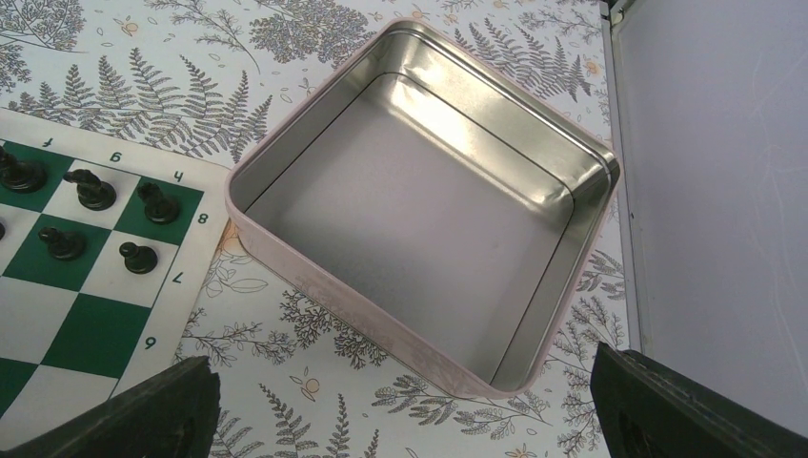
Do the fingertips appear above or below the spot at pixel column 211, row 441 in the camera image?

above

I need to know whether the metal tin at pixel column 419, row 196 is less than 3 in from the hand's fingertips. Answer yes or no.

no

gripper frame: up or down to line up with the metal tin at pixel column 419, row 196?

down

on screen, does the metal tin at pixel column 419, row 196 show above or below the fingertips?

above

